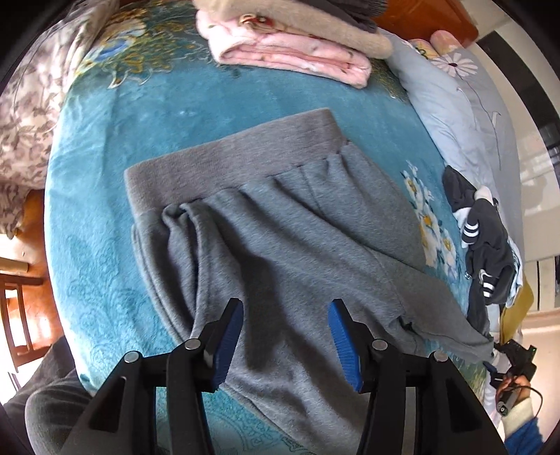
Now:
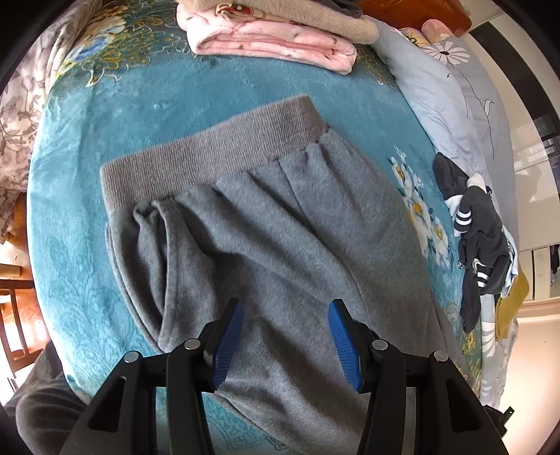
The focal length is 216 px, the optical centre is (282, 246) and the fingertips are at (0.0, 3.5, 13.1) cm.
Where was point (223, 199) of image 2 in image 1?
[250, 201]
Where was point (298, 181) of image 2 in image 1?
[319, 187]
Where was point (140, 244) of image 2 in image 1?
[171, 246]
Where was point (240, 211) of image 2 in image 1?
[267, 212]
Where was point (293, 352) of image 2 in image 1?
[314, 355]
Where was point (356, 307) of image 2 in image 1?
[375, 311]
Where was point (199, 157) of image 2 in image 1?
[226, 161]
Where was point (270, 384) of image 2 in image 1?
[292, 385]
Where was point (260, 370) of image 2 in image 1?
[285, 371]
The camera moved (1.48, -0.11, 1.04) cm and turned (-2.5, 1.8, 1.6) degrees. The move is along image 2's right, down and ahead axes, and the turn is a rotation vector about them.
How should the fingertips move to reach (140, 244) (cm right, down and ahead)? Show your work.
In image 1: (171, 246)
Lens distortion: too large to triangulate
Estimated depth ≈ 11.9 cm
Right of the camera ≈ -9.3 cm
Down from the camera ≈ -0.1 cm
From the fingertips = (right, down, depth) − fingertips = (-9.3, -0.1, 11.9) − (0.0, 3.5, 13.1) = (-9.3, -3.6, -1.2) cm
Would closing now pinch that exact spot? no
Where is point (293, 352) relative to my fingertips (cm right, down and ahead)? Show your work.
In image 1: (314, 355)
Lens distortion: too large to triangulate
Estimated depth ≈ 15.8 cm
Right of the camera ≈ 0.9 cm
Down from the camera ≈ 8.5 cm
From the fingertips = (right, down, depth) − fingertips = (0.9, 8.5, 15.8) − (0.0, 3.5, 13.1) = (0.9, 5.0, 2.7) cm
Would closing now pinch that exact spot? no
